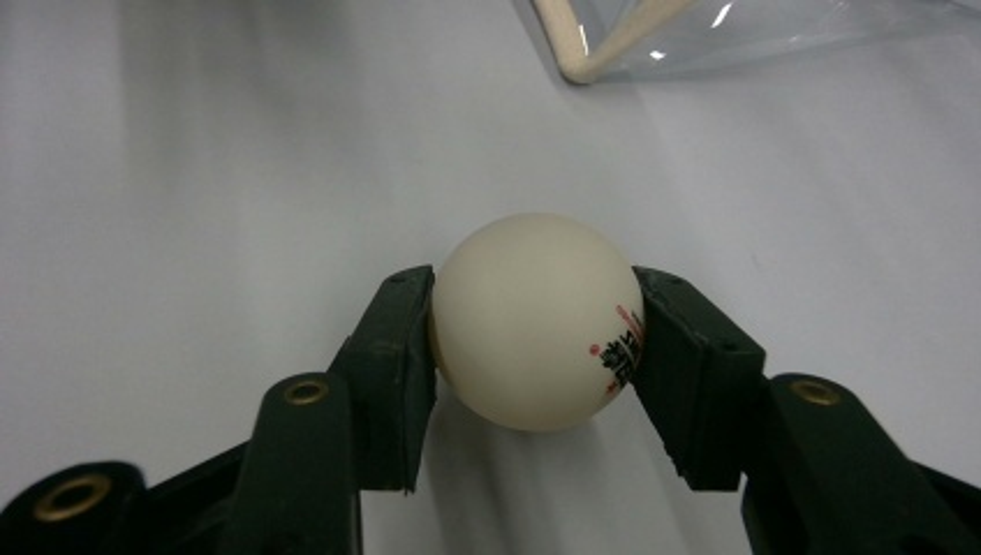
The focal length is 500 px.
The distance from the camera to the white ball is 2.6 in.
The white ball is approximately 1.2 in in width.
